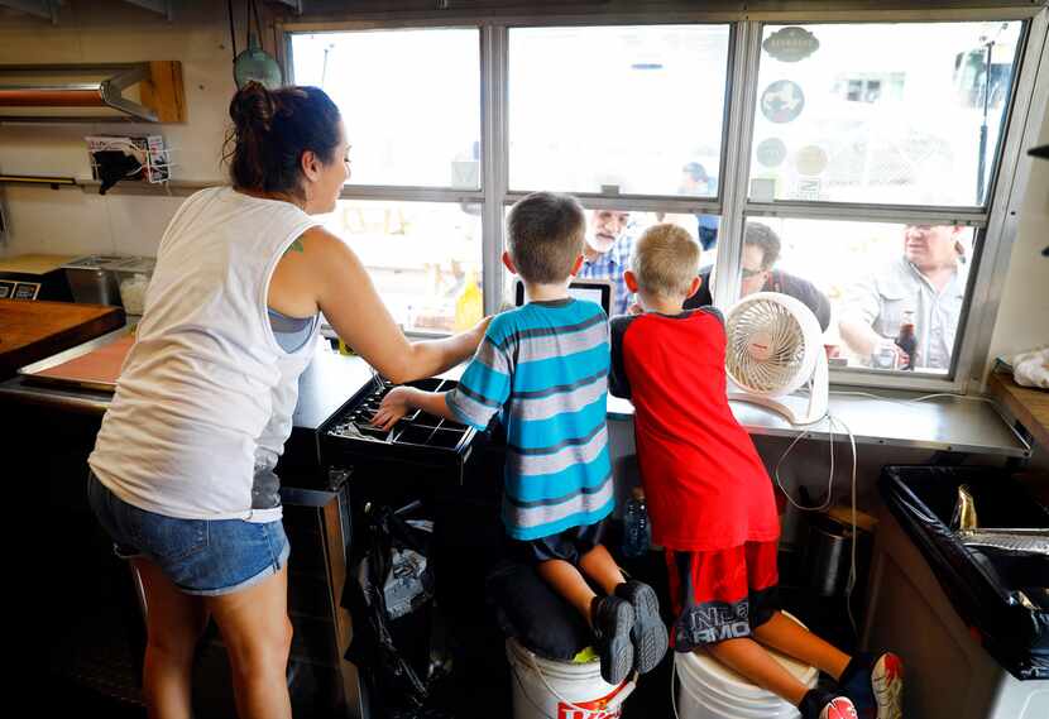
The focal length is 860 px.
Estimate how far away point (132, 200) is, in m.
3.046
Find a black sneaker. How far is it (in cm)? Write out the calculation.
Location: (645, 624)
Endpoints: (636, 581), (652, 669)
Size in pixels = √((652 - 636)² + (669 - 581)²) = 89 px
Physical size ≈ 19.1 cm
Distance = focal length · physical size / size in pixels = 860 · 19.1 / 89 = 184.6 cm
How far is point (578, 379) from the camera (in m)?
1.910
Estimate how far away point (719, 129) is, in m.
2.554
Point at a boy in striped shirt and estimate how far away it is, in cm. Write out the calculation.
Location: (552, 431)
Endpoints: (511, 211), (609, 681)
Size in pixels = √((609 - 511)² + (681 - 211)²) = 480 px
Physical size ≈ 105.7 cm
Distance = focal length · physical size / size in pixels = 860 · 105.7 / 480 = 189.4 cm
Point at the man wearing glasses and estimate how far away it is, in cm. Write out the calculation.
Location: (765, 276)
Endpoints: (699, 271), (829, 301)
Size in pixels = √((829 - 699)² + (301 - 271)²) = 133 px
Physical size ≈ 41.3 cm
Distance = focal length · physical size / size in pixels = 860 · 41.3 / 133 = 267.1 cm
